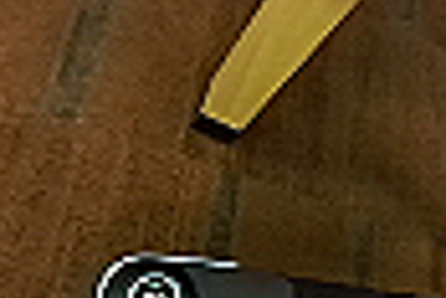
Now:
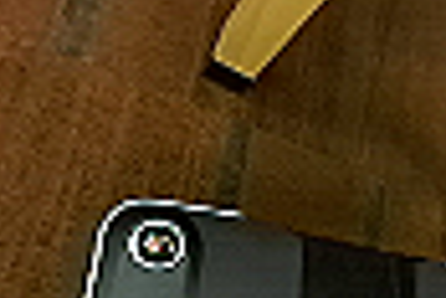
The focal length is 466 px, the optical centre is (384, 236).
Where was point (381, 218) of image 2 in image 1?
[370, 255]
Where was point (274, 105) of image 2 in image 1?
[262, 153]
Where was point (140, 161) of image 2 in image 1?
[135, 214]
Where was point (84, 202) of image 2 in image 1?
[79, 258]
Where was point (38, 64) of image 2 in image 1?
[33, 127]
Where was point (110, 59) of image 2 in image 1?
[103, 118]
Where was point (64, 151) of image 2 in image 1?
[59, 209]
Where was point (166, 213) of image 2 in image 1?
[162, 268]
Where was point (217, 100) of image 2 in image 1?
[207, 151]
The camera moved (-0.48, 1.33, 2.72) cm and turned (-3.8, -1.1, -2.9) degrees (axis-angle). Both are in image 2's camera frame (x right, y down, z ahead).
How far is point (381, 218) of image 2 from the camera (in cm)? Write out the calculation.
In image 1: (370, 255)
Lens distortion: small
Corrected for the turn = (370, 255) rotated by (3.8, 1.1, 2.9) degrees = (379, 224)
Disparity in y = 224 - 218 = 6 px, too small to triangulate
Depth ≈ 104.5 cm
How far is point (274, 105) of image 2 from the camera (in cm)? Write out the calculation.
In image 1: (262, 153)
Lens distortion: small
Corrected for the turn = (262, 153) rotated by (3.8, 1.1, 2.9) degrees = (275, 115)
Disparity in y = 115 - 105 = 10 px
Pixels from centre = 115 - 236 = -121 px
Depth = (focal length · move down - pixels from centre · move ahead) / disparity = (466 · 1.33 - (-121) · 2.72) / 10 = (619.78 - (-329.12)) / 10 = 948.9 / 10 = 94.9 cm
